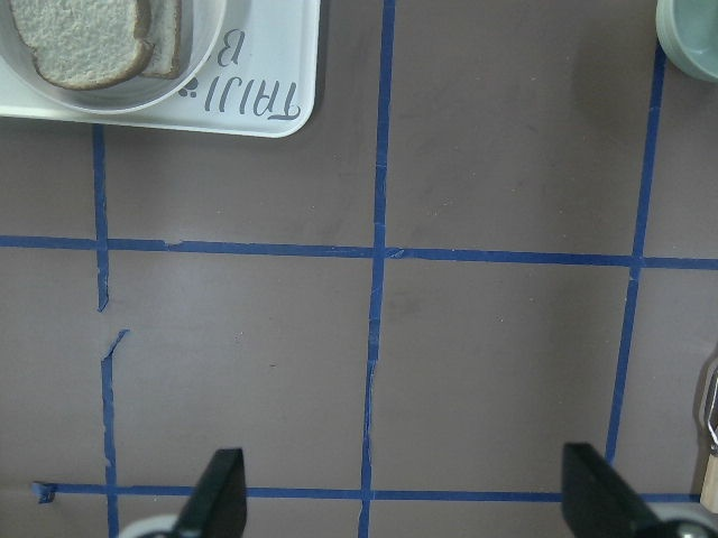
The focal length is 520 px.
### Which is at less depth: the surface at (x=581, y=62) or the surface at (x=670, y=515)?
surface at (x=581, y=62)

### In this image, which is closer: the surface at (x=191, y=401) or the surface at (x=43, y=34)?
surface at (x=43, y=34)

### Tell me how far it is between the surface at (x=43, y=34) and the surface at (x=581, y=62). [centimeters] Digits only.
43.5

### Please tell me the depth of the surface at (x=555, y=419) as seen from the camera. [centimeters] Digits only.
50.1

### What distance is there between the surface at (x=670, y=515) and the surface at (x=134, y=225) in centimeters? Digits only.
58.8

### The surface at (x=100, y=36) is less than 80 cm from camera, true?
Yep

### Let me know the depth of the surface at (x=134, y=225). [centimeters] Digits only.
45.7

